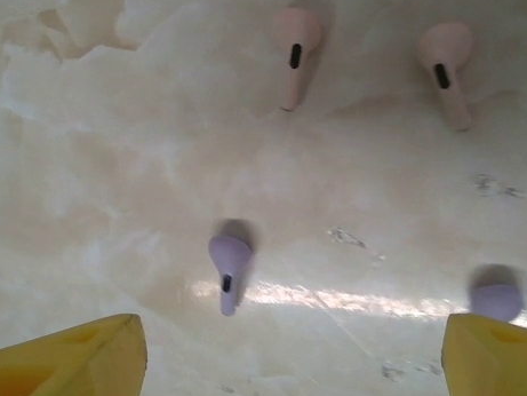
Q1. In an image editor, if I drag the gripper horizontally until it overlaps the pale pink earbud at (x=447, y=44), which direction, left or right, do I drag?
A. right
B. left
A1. A. right

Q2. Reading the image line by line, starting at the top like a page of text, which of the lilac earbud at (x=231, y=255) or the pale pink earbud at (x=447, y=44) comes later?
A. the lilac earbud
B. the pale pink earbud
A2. A. the lilac earbud

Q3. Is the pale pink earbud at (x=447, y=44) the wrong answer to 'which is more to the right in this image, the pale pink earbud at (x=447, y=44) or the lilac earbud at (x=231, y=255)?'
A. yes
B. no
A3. B. no

